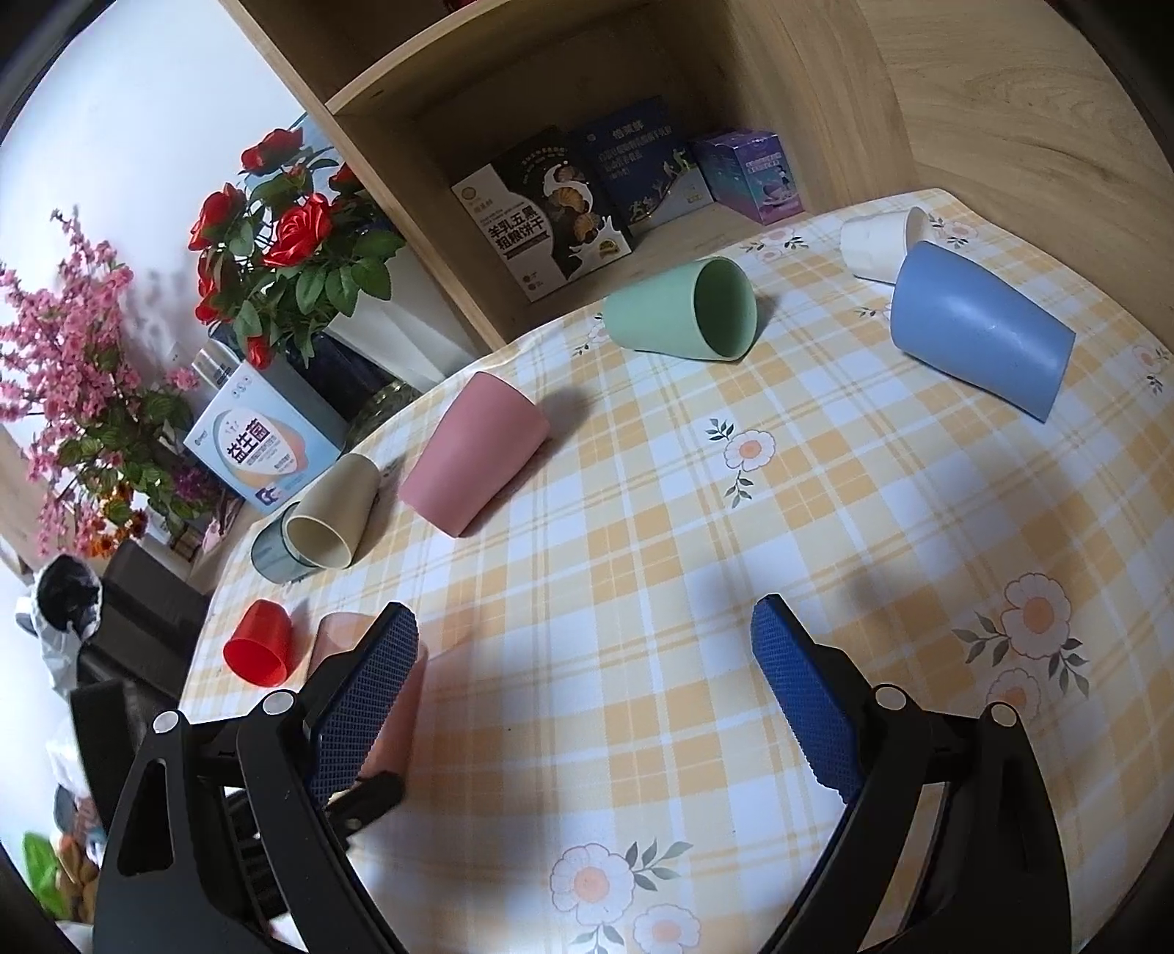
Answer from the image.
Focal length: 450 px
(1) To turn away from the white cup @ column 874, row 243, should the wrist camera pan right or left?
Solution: left
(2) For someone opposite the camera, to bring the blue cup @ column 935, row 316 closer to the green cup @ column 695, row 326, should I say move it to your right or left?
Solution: right
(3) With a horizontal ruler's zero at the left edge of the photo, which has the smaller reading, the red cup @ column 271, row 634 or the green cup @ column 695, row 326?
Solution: the red cup
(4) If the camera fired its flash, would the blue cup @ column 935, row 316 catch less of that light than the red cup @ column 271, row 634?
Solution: no
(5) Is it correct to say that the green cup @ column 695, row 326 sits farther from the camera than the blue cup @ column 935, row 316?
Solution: yes
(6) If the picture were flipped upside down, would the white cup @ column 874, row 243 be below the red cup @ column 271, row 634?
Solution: yes
